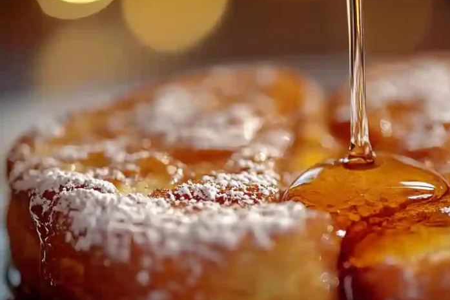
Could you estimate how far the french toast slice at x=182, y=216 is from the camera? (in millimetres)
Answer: 263 mm
